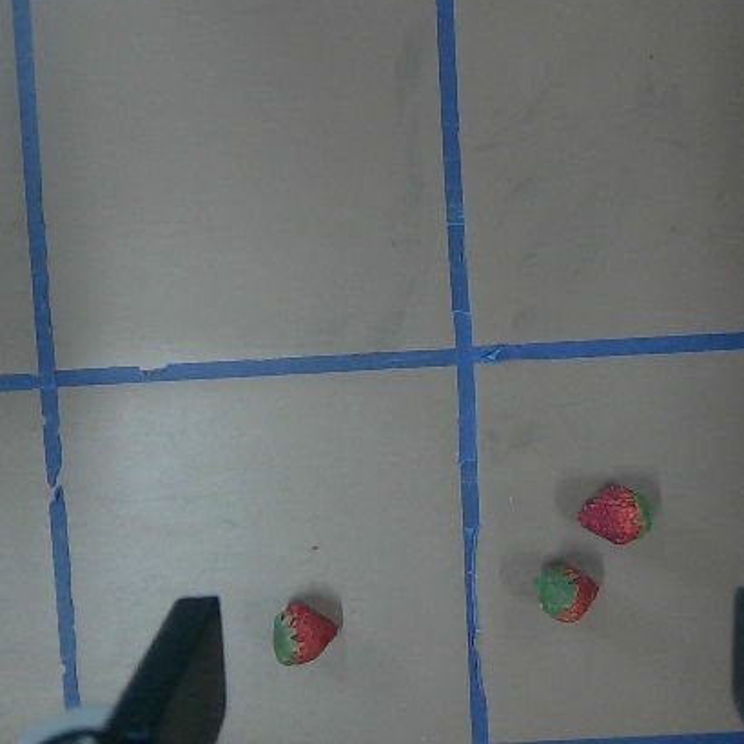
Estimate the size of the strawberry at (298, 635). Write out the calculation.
Physical size ≈ 3.2 cm
Edges: (278, 656), (320, 614)
Apparent size = sqrt((320 - 278)^2 + (656 - 614)^2) = 59 px
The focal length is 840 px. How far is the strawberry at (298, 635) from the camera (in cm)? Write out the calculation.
Depth = focal length * physical size / apparent size = 840 * 3.2 / 59 = 45.6 cm
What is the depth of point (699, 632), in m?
0.496
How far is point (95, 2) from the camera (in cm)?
47.5
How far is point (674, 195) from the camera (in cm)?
47.7
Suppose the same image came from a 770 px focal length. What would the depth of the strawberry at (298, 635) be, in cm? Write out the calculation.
Depth = focal length * physical size / apparent size = 770 * 3.2 / 59 = 41.8 cm
